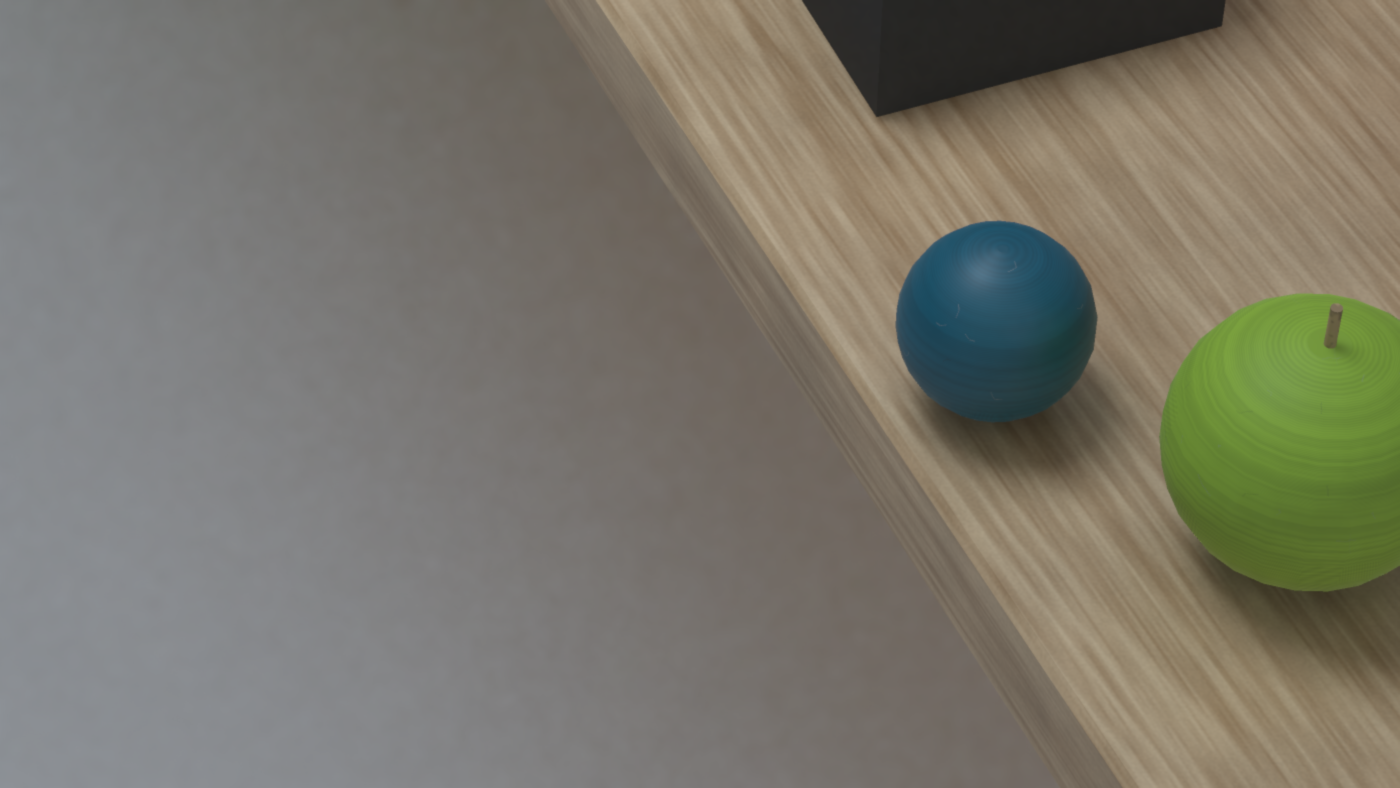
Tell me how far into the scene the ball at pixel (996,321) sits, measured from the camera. 73.7 centimetres
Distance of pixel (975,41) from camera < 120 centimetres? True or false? true
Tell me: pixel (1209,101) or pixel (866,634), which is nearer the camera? pixel (1209,101)
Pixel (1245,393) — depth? 70.3 centimetres
